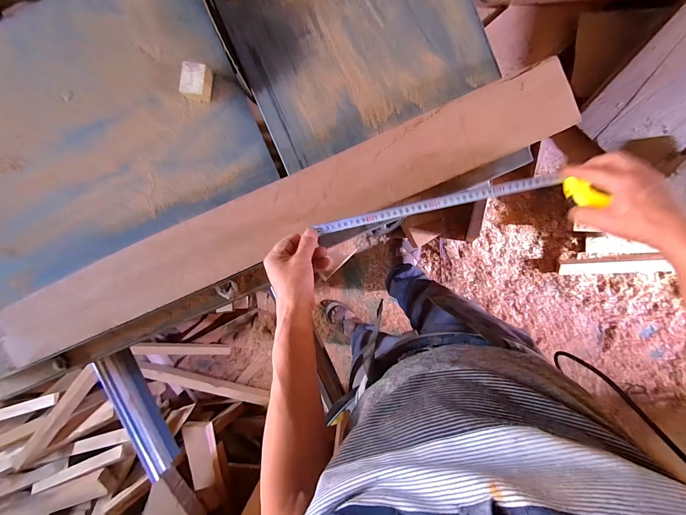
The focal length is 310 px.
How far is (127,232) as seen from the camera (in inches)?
22.53

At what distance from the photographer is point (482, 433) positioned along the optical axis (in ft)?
0.870

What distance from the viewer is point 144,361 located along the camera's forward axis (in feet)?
3.875

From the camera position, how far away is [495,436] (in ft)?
0.849

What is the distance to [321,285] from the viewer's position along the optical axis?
1271 millimetres

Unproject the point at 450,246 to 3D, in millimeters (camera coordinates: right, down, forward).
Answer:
(420, -41, 1208)

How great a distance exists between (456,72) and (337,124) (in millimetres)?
218

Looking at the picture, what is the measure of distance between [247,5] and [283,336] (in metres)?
0.564

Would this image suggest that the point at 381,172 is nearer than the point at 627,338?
Yes

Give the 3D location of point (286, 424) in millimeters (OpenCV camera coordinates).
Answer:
(-67, 197, 366)

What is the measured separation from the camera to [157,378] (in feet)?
3.934

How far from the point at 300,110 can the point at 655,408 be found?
1.727 metres

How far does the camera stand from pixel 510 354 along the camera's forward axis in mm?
375

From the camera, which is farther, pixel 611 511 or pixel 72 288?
pixel 72 288

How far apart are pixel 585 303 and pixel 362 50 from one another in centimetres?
126.1

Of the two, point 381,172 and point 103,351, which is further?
point 103,351

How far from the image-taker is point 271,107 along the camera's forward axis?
1.809 ft

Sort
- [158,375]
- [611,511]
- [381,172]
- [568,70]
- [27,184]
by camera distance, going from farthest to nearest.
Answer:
1. [158,375]
2. [568,70]
3. [27,184]
4. [381,172]
5. [611,511]

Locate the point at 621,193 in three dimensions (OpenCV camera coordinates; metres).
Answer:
(0.346, -0.080, 0.385)

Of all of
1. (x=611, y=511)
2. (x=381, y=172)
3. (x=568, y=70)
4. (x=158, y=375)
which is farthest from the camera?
(x=158, y=375)

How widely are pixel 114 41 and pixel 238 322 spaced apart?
1.003 meters

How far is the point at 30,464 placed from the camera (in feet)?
3.557

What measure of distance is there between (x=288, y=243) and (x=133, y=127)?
375mm
